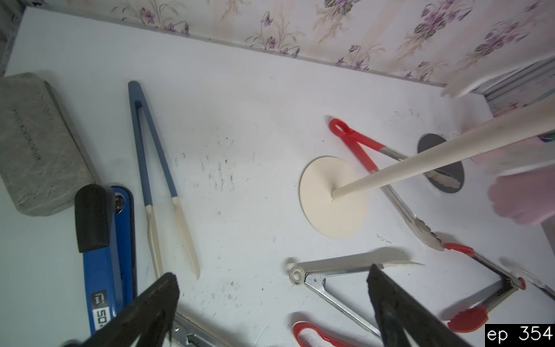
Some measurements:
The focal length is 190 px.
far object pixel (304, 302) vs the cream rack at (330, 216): The cream rack at (330, 216)
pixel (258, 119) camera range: 354mm
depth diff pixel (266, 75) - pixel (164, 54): 54mm
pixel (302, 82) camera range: 412mm
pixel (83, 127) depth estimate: 268mm
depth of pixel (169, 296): 88mm
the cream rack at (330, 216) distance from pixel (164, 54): 388mm
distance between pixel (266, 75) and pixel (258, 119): 98mm
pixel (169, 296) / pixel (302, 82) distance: 411mm
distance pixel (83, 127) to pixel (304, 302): 390mm
